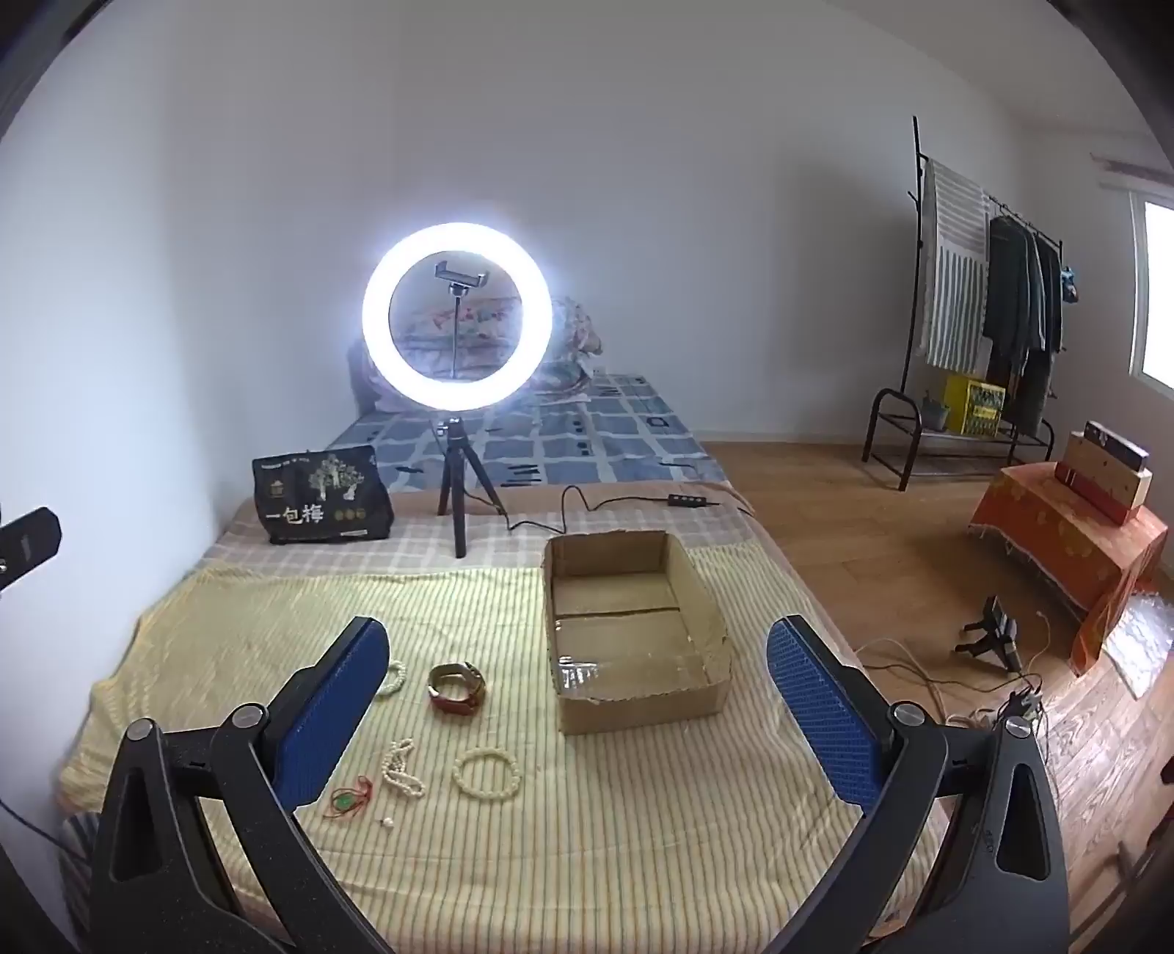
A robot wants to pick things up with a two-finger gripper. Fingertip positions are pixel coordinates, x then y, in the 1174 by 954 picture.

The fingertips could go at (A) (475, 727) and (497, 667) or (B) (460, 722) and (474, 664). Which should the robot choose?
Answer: B

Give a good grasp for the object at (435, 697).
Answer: [[420, 699], [493, 680]]

